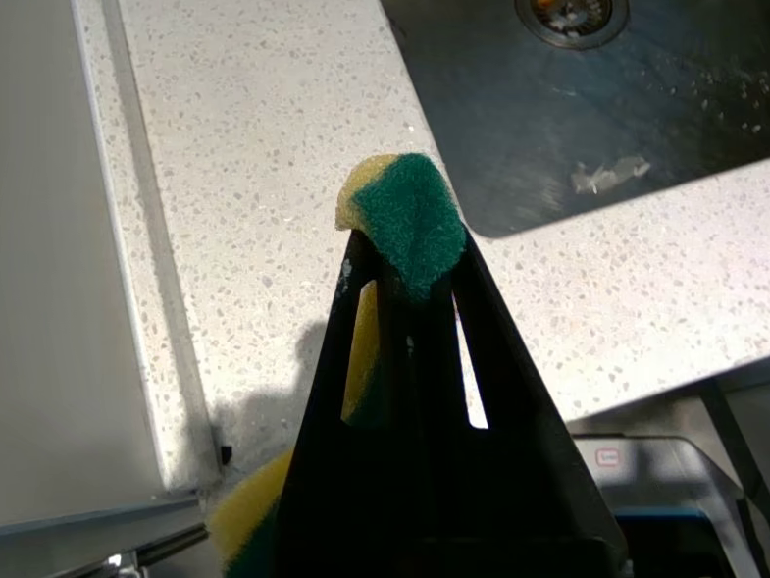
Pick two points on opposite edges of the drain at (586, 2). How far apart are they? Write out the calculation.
Real size ≈ 12.1 cm
Edge pixels: (515, 2), (627, 2)
Apparent size = 627 − 515 = 112 px
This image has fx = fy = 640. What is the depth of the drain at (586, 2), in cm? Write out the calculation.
Depth = focal length × real size / apparent size = 640 × 12.1 / 112 = 69.1 cm
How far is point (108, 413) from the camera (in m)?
0.233
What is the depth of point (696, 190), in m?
0.357
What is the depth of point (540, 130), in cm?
63.0
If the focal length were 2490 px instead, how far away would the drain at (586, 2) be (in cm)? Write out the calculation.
Depth = focal length × real size / apparent size = 2490 × 12.1 / 112 = 269.0 cm
